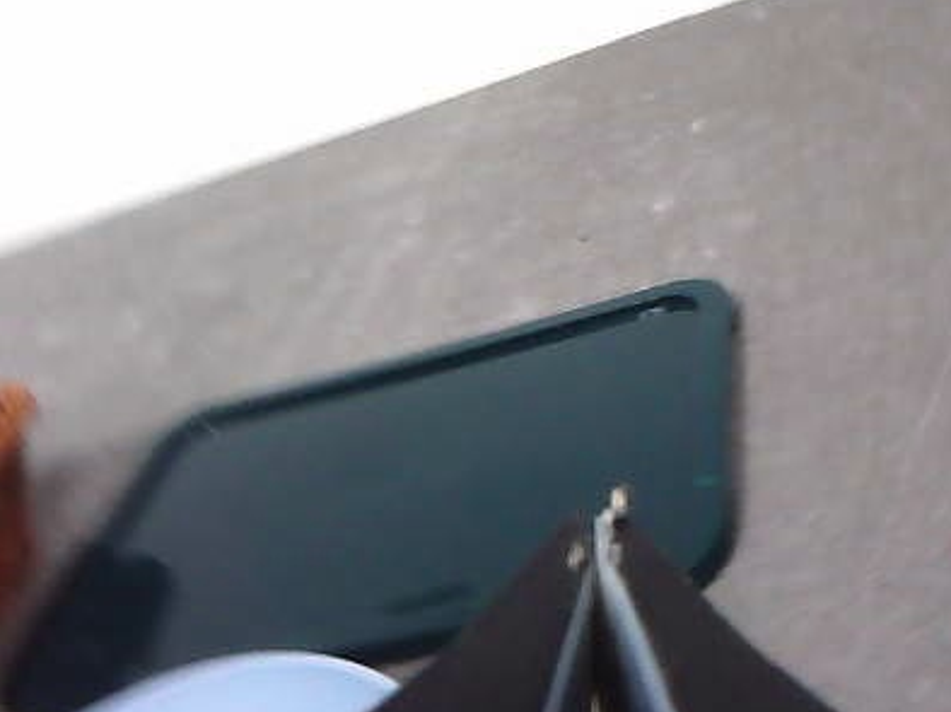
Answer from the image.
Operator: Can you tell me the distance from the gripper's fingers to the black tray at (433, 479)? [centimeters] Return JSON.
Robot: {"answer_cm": 26.6}
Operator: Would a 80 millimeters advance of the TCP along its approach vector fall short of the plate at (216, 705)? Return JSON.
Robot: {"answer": true}
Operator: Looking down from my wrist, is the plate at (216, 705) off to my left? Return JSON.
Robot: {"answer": true}
